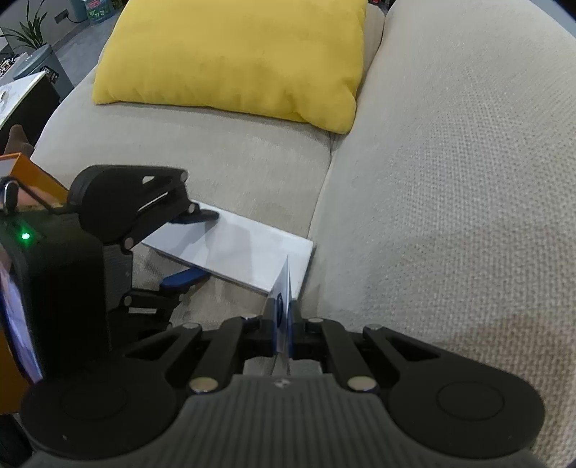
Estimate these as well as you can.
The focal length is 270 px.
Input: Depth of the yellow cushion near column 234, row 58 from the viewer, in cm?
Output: approximately 25.5 cm
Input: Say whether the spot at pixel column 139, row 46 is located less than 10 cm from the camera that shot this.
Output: no
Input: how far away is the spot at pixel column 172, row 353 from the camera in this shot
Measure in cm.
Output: approximately 6.6 cm
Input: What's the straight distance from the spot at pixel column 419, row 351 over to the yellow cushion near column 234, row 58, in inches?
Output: approximately 13.2 in
